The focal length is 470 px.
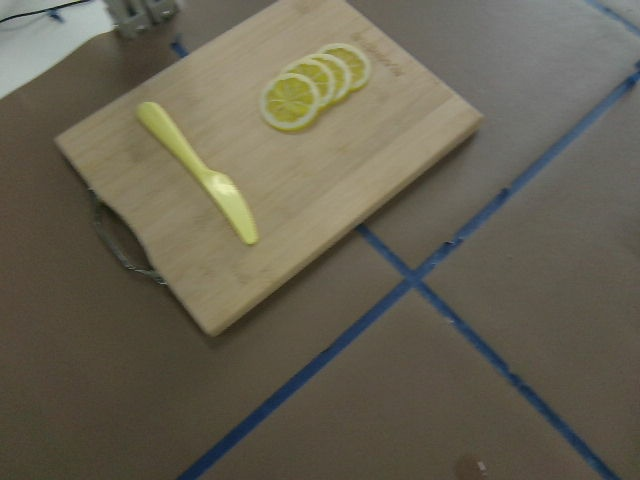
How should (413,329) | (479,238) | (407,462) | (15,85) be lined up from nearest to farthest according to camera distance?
1. (407,462)
2. (413,329)
3. (479,238)
4. (15,85)

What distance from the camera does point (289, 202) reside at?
418 mm

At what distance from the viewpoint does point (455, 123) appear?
44.2 centimetres

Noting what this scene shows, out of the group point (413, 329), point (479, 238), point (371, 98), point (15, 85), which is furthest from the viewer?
point (15, 85)

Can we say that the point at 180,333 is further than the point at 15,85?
No

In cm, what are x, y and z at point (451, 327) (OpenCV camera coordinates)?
(11.1, 7.2, 39.3)

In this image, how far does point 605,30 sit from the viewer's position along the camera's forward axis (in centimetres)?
50.5

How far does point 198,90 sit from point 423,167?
23.4 centimetres

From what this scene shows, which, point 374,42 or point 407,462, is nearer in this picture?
point 407,462

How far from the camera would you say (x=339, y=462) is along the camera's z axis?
359 millimetres

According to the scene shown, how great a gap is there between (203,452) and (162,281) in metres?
0.15

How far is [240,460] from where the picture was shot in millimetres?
360

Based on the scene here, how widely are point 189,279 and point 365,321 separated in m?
0.15

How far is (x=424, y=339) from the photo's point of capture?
390 mm

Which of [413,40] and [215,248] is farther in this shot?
[413,40]

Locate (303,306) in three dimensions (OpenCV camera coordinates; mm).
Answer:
(-15, 55, 401)

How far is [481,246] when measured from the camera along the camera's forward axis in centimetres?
41.9

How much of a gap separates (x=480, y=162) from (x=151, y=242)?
0.32 meters

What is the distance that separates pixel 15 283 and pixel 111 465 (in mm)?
183

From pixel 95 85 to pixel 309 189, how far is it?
10.33 inches

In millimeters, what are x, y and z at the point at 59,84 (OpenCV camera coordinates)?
(-276, -168, 490)

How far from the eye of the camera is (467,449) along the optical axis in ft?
1.18

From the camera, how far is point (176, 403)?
375mm
